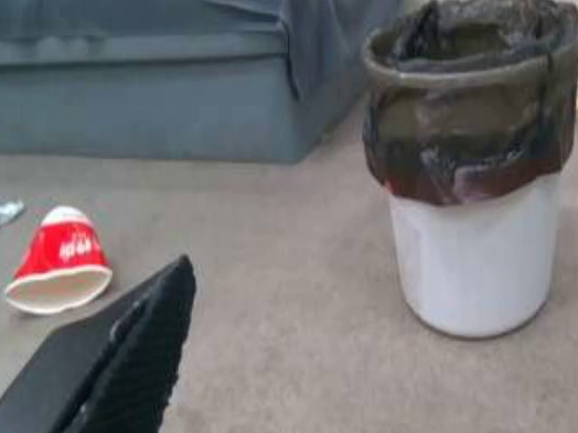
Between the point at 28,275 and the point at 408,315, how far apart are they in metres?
0.52

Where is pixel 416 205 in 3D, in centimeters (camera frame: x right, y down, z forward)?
(14.4, -0.9, 60.1)

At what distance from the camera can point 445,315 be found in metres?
0.59

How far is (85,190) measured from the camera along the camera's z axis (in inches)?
46.55

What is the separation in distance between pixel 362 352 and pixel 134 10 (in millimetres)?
768

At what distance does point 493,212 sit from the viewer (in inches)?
21.72

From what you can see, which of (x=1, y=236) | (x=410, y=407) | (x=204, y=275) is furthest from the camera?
(x=1, y=236)

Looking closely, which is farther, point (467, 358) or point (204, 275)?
point (204, 275)

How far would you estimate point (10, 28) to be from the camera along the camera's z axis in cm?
129.3

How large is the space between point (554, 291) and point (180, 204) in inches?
26.02

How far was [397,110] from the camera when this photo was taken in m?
0.57

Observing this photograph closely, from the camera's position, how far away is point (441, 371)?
0.55 m

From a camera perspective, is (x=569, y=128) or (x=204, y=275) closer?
(x=569, y=128)

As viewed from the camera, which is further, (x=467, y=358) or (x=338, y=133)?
(x=338, y=133)

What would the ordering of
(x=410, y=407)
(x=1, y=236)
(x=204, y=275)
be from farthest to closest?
(x=1, y=236) > (x=204, y=275) > (x=410, y=407)

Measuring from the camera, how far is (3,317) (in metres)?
0.82

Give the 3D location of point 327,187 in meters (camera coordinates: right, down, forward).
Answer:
(0.070, -0.037, 0.971)

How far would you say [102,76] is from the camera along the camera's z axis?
1.25 m

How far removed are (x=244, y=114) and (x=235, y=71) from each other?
6.8cm

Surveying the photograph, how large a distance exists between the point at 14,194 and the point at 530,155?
1065mm

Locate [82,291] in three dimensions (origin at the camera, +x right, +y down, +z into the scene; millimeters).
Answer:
(-289, 82, 827)

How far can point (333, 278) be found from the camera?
0.74 m

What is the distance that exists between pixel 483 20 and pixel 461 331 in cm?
31.2
